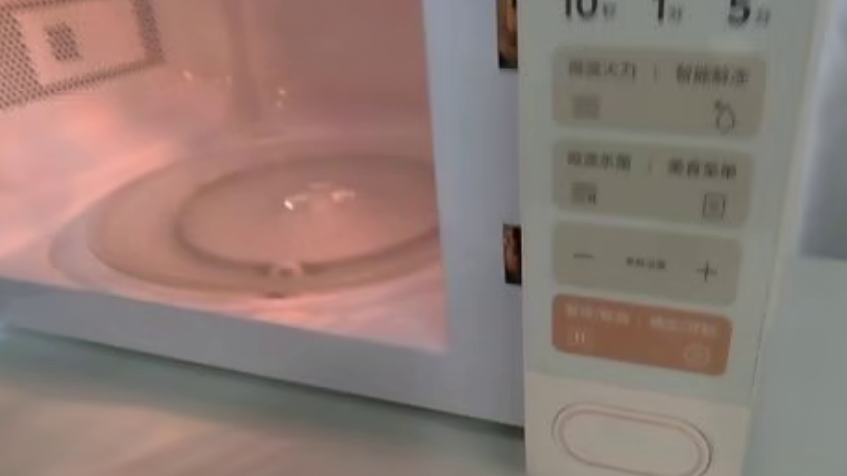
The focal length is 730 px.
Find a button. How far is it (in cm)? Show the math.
Pixel: (613, 438)
Edges: (553, 426), (711, 458)
Span in pixels = √((711 − 553)² + (458 − 426)²) = 161 px
Physical span ≈ 5.8 cm
Distance from the camera = focal length × physical span ÷ span in pixels = 730 × 5.8 ÷ 161 = 26.3 cm
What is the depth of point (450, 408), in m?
0.318
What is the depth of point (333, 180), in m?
0.476
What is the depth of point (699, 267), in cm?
22.3
